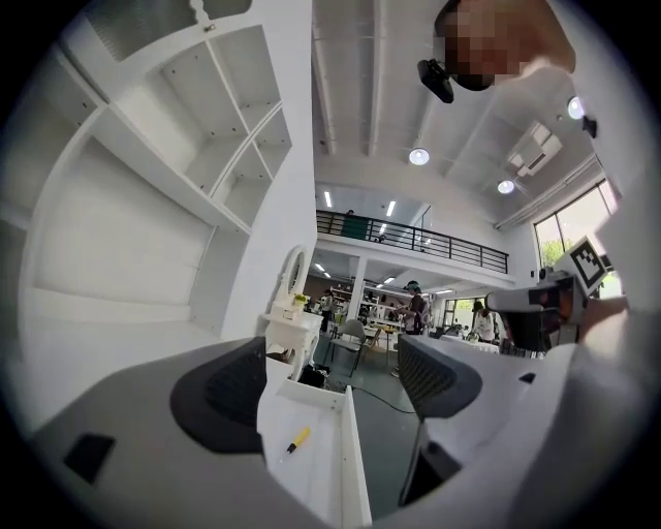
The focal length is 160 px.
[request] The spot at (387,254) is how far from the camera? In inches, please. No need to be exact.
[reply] 167 inches.
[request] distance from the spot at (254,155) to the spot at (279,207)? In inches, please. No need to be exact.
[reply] 28 inches.
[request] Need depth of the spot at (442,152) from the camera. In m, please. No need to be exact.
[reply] 3.76 meters.
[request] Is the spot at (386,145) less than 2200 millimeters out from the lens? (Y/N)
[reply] N.
